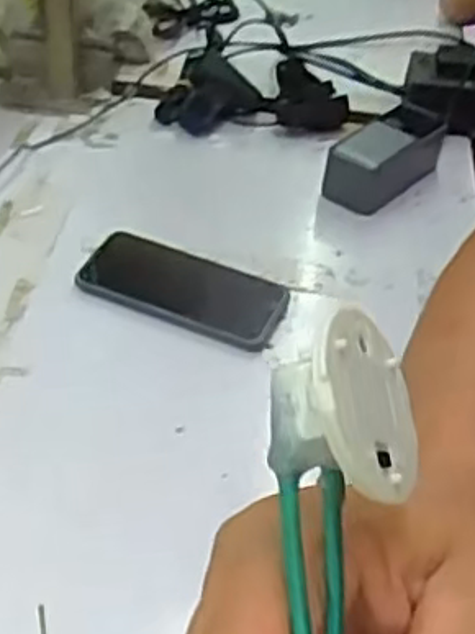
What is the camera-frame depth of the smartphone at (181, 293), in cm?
72.9
